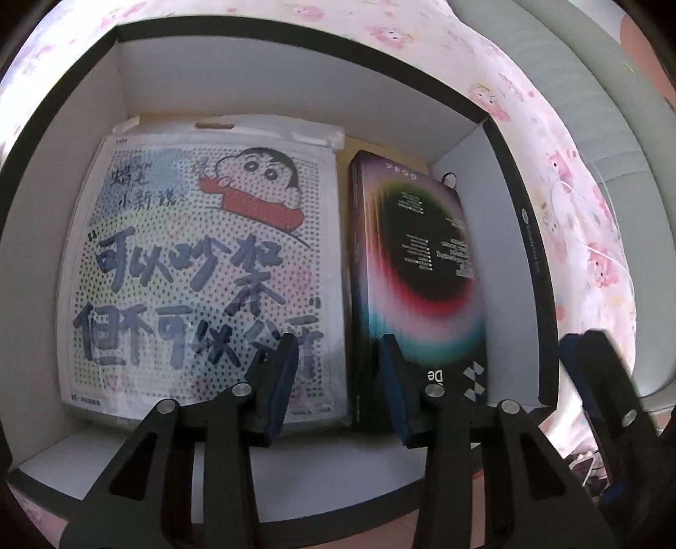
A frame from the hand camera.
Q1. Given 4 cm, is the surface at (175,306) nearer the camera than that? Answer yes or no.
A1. No.

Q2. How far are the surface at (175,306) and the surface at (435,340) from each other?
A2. Looks like 14.5 cm.

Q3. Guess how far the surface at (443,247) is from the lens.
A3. Maybe 17.4 cm.

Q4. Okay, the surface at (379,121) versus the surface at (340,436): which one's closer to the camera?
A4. The surface at (340,436), by the look of it.

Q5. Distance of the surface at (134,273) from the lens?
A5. Close to 9.2 cm.

